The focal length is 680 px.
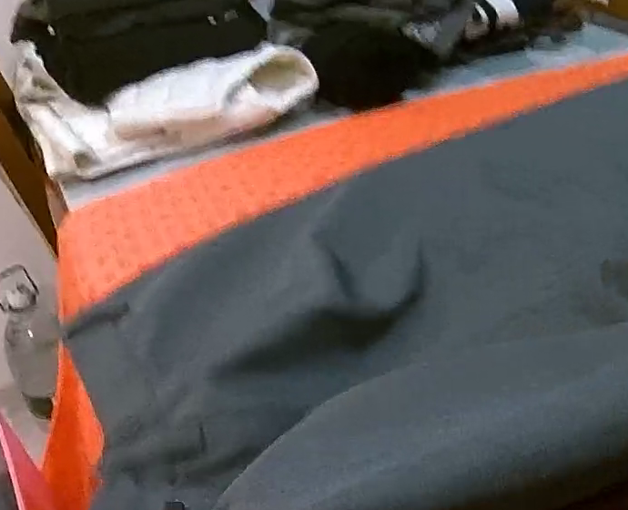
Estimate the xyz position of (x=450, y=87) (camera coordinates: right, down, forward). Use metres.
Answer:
(0.159, -0.192, 0.755)

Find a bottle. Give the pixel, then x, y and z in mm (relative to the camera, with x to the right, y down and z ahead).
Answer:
[26, 341], at (-592, 170, 1315)

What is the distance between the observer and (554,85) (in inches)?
29.18

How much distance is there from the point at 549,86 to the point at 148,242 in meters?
0.489

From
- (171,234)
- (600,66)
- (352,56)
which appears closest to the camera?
(171,234)

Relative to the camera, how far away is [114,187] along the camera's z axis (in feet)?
2.094

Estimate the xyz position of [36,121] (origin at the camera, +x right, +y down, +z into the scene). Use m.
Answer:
(-0.298, -0.154, 0.697)

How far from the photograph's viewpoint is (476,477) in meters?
0.123

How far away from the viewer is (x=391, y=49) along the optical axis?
2.306 feet

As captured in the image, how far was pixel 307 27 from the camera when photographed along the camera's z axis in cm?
78.8

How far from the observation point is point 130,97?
2.247 feet

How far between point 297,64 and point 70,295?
341 millimetres

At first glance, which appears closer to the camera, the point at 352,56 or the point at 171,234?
the point at 171,234

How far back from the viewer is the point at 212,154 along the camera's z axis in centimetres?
66.9

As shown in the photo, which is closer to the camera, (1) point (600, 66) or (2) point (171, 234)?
(2) point (171, 234)

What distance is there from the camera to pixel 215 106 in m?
0.651

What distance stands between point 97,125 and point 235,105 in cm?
14.2

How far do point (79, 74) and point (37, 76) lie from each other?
132 millimetres

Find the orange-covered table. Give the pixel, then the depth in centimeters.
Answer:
(235, 176), 61.8 centimeters
